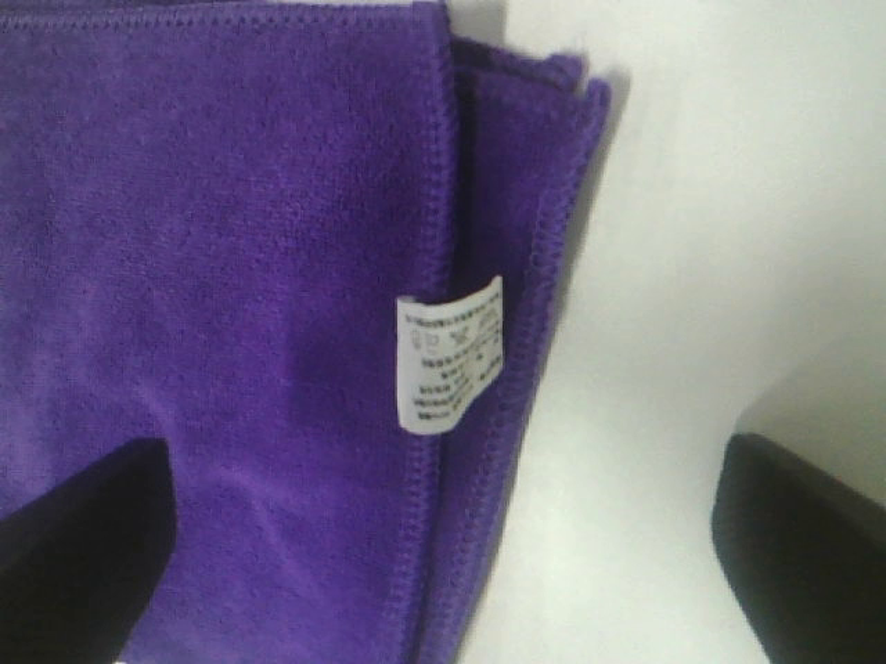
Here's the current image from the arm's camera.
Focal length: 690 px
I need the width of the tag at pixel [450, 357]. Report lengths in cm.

2.1 cm

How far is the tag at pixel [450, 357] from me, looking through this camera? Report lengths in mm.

127 mm

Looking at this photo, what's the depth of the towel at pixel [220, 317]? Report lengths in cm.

16.2 cm

